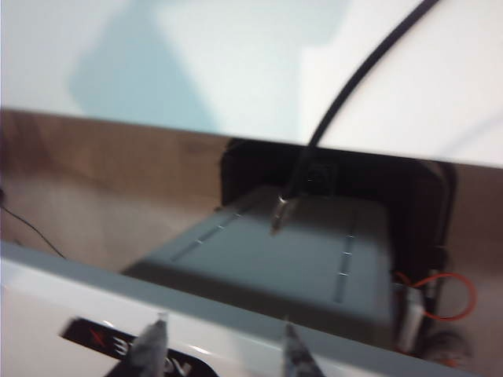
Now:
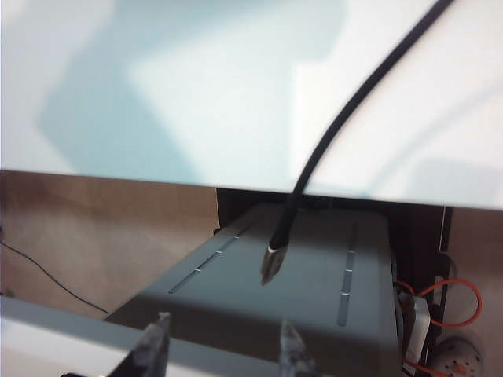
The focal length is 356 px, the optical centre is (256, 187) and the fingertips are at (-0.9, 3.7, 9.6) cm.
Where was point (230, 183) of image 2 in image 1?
[247, 132]
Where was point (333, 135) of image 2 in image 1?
[347, 95]
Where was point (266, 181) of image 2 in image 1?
[280, 135]
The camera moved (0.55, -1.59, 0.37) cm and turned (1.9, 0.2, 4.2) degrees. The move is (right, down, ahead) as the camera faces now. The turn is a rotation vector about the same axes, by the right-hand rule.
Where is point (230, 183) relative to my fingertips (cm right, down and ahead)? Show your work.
Match in image 1: (247, 132)
Lens distortion: small
Corrected for the turn = (247, 132) rotated by (-1.9, -0.2, -4.2) degrees = (242, 145)
Parallax in y = 145 - 183 = -38 px
Pixels from centre = 145 - 187 = -42 px
Depth = (focal length * move down - pixels from centre * move ahead) / parallax = (356 * (-1.59) - (-42) * 0.37) / (-38) = (-566.04 - (-15.54)) / (-38) = -550.5 / (-38) = 14.5 cm
Right of the camera = (x - centre x) * depth / focal length = (230 - 256) * 14.5 / 356 = -1.1 cm
Down from the camera = (y - centre y) * depth / focal length = (183 - 187) * 14.5 / 356 = -0.2 cm
Offset = (right, down, depth) - fingertips = (-1.1, -0.2, 14.5) - (-0.9, 3.7, 9.6) = (-0.2, -3.9, 4.9) cm
Would the fingertips close on that exact spot? no
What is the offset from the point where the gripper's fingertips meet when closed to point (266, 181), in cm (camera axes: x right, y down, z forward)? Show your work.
Match in image 1: (280, 135)
Lens distortion: small
Corrected for the turn = (280, 135) rotated by (-1.9, -0.2, -4.2) degrees = (275, 145)
Parallax in y = 145 - 181 = -36 px
Pixels from centre = 145 - 187 = -42 px
Depth = (focal length * move down - pixels from centre * move ahead) / parallax = (356 * (-1.59) - (-42) * 0.37) / (-36) = (-566.04 - (-15.54)) / (-36) = -550.5 / (-36) = 15.3 cm
Right of the camera = (x - centre x) * depth / focal length = (266 - 256) * 15.3 / 356 = 0.4 cm
Down from the camera = (y - centre y) * depth / focal length = (181 - 187) * 15.3 / 356 = -0.3 cm
Offset = (right, down, depth) - fingertips = (0.4, -0.3, 15.3) - (-0.9, 3.7, 9.6) = (1.3, -4.0, 5.7) cm
Would the fingertips close on that exact spot? no
